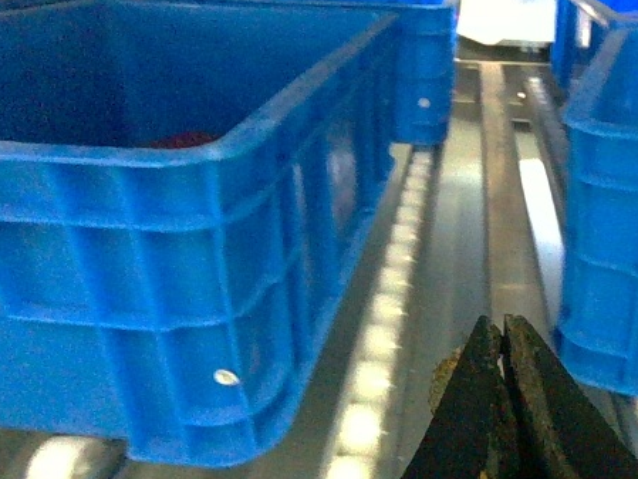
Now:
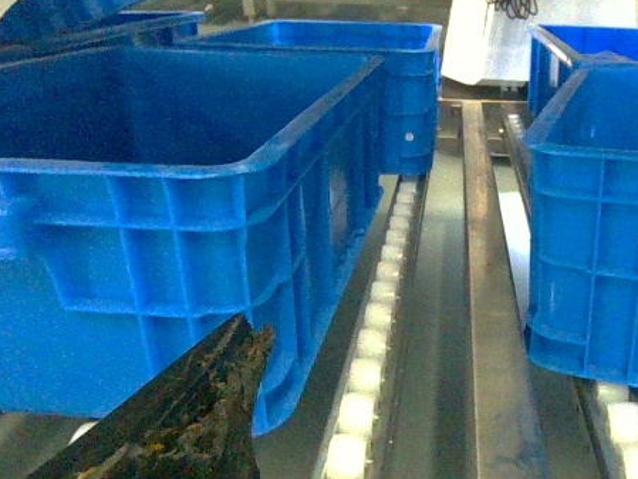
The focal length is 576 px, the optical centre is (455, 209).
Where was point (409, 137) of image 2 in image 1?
[424, 102]
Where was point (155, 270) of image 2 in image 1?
[114, 275]
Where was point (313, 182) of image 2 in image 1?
[311, 162]
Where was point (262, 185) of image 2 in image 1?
[243, 172]
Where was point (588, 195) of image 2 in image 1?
out of view
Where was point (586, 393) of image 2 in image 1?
[623, 407]
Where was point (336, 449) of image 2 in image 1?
[336, 476]
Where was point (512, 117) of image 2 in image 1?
[533, 80]
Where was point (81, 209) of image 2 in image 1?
[18, 201]
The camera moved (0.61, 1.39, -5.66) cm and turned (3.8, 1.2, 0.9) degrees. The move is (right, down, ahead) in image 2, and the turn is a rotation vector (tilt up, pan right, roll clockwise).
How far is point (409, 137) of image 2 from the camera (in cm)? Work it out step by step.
Same point in image 1: (424, 102)
Lens distortion: small
With the camera's turn undone = (424, 102) rotated by (-3.8, -1.2, -0.9) degrees = (411, 142)
Shift in y = 142 - 137 = 5 px, too small to triangulate
Depth by eye ~ 73.0 cm
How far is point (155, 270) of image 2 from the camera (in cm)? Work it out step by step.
Same point in image 1: (114, 275)
Lens distortion: small
With the camera's turn undone = (114, 275) rotated by (-3.8, -1.2, -0.9) degrees = (95, 321)
Shift in x = 95 - 155 = -60 px
Pixels from centre = 95 - 455 = -360 px
Depth = (focal length * move right - pixels from centre * move ahead) / shift = (576 * 0.61 - (-360) * (-5.66)) / (-60) = (351.36 - 2037.6) / (-60) = -1686.24 / (-60) = 28.1 cm
